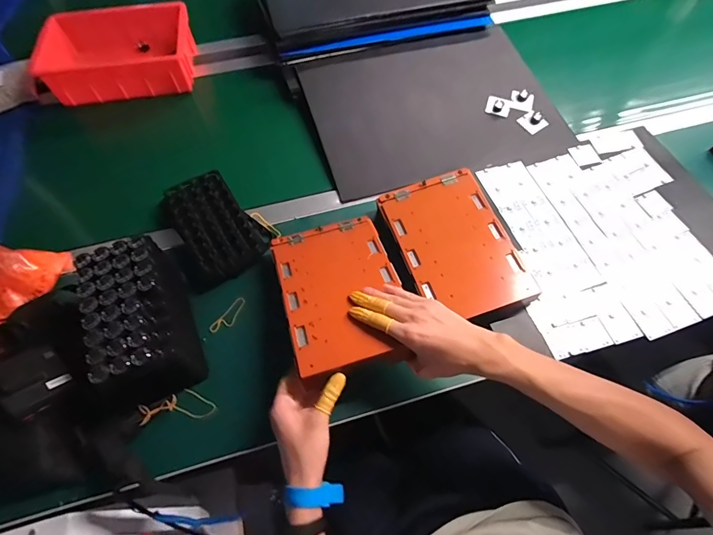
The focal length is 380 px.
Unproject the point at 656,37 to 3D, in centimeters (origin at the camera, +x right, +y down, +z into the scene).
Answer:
(81.0, -62.0, 103.6)

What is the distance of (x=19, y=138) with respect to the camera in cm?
78.3

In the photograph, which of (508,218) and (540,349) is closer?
(540,349)

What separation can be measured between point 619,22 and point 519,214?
30.54 inches

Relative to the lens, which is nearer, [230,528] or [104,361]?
[104,361]

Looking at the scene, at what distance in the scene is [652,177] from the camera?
2.239 feet

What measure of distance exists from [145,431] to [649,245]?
2.620 feet

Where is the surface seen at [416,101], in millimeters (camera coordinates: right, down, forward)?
(129, -356, 823)

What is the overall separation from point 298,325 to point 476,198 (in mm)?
355

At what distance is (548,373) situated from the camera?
426 millimetres

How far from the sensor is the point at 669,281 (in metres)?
0.589

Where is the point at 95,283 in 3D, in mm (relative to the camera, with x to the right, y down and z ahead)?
(-331, 21, 488)

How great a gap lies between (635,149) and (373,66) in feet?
1.783

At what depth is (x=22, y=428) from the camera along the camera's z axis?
1.537 feet

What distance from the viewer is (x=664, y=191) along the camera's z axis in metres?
0.659

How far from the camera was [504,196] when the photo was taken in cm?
67.4

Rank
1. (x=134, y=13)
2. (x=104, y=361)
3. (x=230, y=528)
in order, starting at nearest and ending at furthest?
(x=104, y=361) < (x=230, y=528) < (x=134, y=13)

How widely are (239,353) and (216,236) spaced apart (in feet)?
0.627

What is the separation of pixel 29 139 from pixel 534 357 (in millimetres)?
1015

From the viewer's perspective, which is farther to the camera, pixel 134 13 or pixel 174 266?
pixel 134 13

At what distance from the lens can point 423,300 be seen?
489 millimetres

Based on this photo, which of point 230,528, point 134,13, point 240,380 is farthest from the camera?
point 134,13

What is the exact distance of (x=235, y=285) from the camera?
1.996 feet
